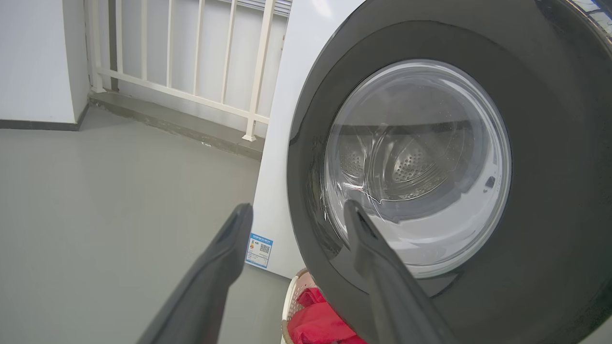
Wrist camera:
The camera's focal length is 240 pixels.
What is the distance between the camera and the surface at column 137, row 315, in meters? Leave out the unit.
0.431

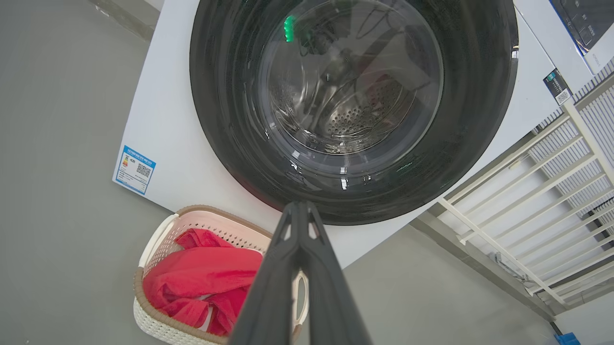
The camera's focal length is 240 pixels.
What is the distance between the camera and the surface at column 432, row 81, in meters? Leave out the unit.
0.339

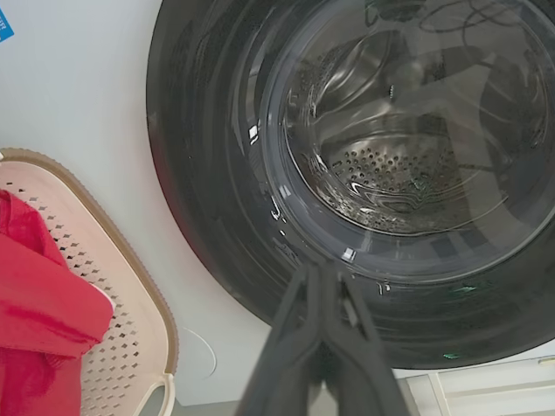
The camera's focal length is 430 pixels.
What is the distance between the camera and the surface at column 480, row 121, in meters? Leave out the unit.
0.349

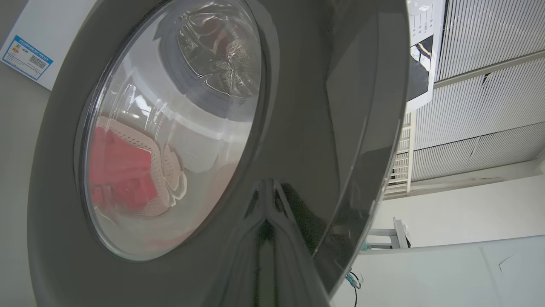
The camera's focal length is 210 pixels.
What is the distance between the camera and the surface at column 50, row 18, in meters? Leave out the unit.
0.301

